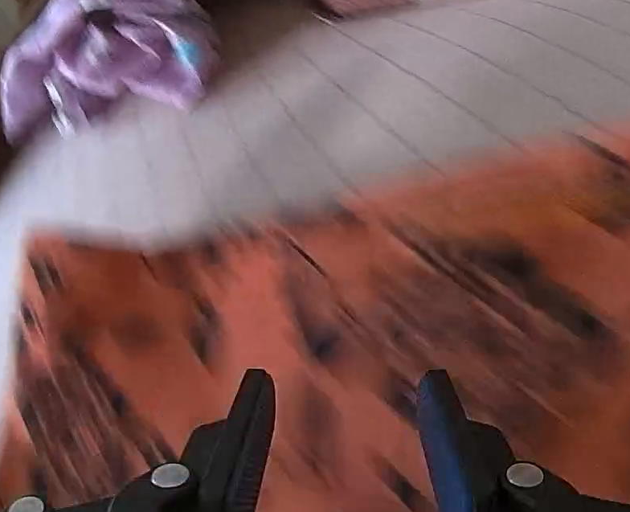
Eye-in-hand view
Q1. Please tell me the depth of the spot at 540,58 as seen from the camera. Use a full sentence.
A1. The range from the camera to the spot at 540,58 is 201 mm.

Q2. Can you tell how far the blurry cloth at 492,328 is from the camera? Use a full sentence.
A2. Seen from the camera, the blurry cloth at 492,328 lies at a depth of 144 mm.

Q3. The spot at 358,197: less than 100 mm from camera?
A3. no

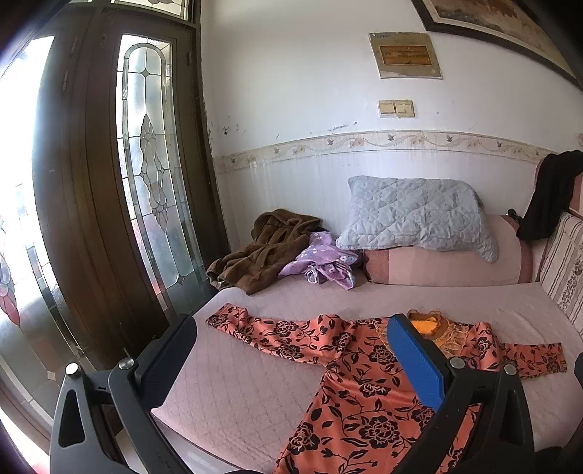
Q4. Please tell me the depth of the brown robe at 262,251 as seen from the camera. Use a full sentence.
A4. The range from the camera to the brown robe at 262,251 is 925 mm.

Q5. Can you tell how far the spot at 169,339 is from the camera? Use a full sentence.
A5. Seen from the camera, the spot at 169,339 lies at a depth of 81 mm.

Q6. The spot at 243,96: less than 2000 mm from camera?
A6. yes

